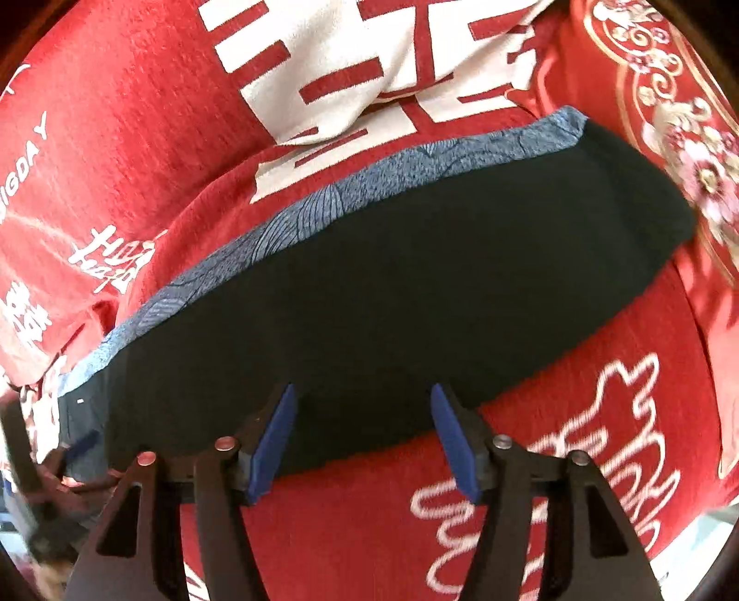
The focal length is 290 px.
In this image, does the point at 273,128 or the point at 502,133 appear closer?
the point at 502,133

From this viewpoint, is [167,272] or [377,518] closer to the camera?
[377,518]

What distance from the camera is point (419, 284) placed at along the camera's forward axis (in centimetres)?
14.8

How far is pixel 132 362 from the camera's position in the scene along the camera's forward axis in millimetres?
204

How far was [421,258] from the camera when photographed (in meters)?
0.15

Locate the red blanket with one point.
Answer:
(139, 115)

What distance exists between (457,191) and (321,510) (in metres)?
0.20

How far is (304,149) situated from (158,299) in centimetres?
19.6

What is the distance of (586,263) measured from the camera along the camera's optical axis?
12.3 centimetres

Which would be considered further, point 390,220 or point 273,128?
point 273,128

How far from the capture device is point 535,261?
0.13 m

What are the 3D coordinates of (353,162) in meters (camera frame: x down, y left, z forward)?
(-0.124, 0.010, 0.213)

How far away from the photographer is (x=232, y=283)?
18.3 centimetres

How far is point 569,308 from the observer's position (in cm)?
12.2

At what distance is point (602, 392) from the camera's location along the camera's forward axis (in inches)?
4.26

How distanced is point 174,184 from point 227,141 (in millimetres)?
72

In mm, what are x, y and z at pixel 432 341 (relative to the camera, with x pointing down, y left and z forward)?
(14, -33, 139)

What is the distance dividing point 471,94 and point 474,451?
0.31 metres
